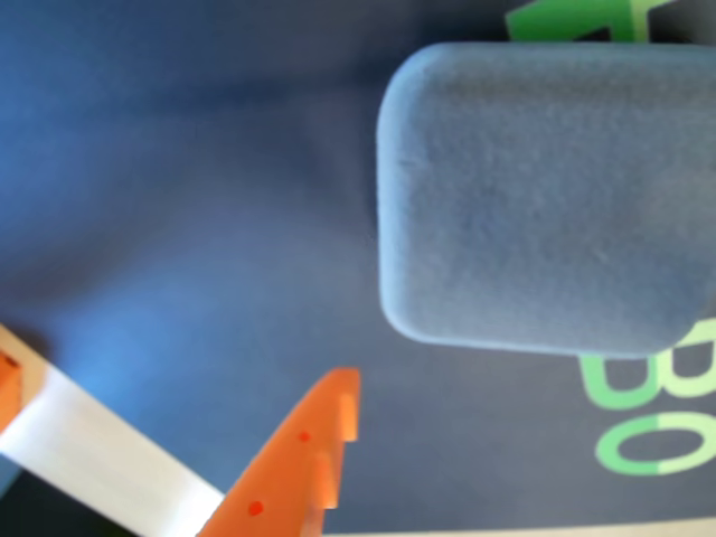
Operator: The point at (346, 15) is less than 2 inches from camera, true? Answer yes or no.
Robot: no
